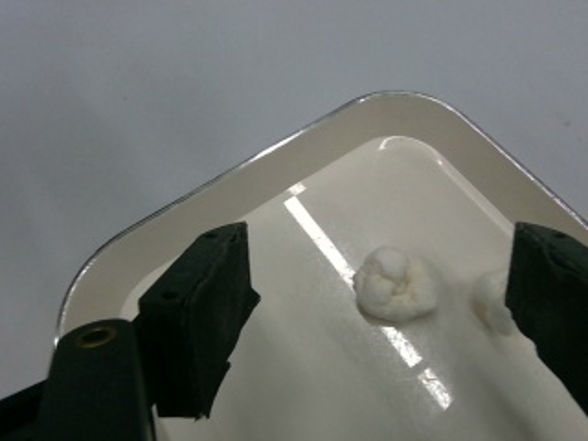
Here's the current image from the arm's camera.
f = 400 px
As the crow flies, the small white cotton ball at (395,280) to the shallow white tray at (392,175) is 0.05m.
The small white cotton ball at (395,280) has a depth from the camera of 0.12m.
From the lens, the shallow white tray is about 0.15m away.
